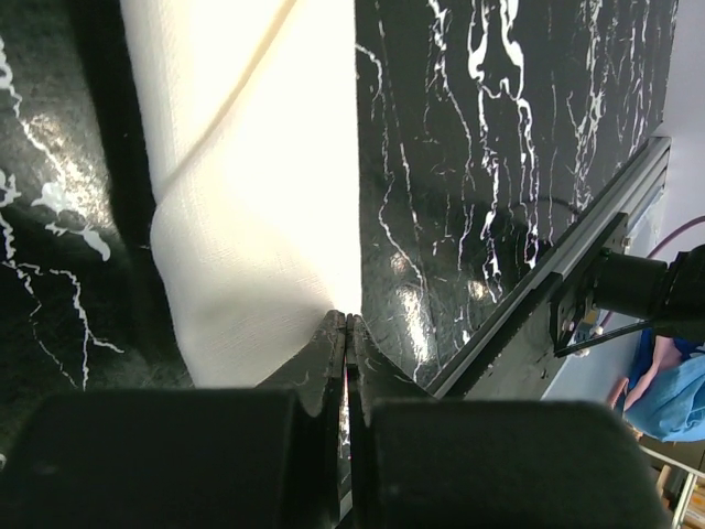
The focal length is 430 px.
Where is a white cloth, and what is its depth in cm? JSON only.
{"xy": [246, 83], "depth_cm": 12.1}
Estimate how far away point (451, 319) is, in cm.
28.6
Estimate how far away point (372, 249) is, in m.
0.216
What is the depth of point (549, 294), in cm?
40.1
